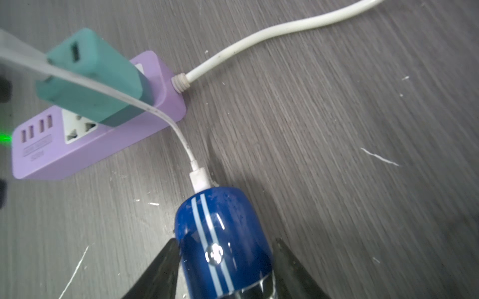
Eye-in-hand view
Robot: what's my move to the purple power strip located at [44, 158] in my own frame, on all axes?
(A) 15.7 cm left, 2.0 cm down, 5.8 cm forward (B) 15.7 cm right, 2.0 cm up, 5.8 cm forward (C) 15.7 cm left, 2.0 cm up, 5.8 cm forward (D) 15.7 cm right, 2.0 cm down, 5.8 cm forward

C

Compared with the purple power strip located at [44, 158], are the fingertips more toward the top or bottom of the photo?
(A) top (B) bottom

B

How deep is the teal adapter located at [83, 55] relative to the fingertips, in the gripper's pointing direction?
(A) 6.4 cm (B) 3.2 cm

B

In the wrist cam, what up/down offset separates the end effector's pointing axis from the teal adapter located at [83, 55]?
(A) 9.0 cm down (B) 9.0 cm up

B

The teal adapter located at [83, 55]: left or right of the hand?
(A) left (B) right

A

